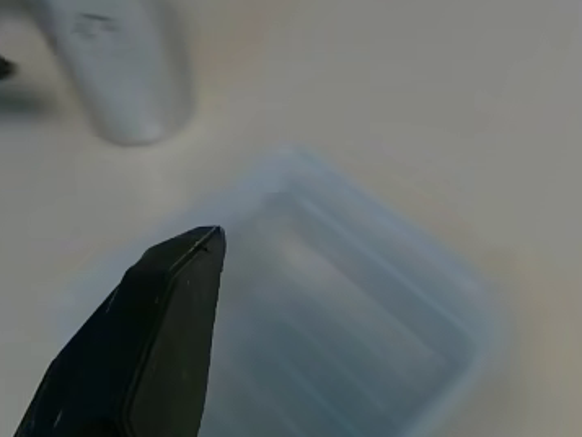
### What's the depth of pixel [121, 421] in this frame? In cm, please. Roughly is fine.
I'd say 8 cm.

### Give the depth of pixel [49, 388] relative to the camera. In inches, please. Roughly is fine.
Around 3 in.

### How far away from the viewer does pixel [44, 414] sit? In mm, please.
Estimated at 80 mm.

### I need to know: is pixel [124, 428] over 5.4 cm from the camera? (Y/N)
Y

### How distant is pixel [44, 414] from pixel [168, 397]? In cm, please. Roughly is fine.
2 cm

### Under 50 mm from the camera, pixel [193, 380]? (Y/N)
N

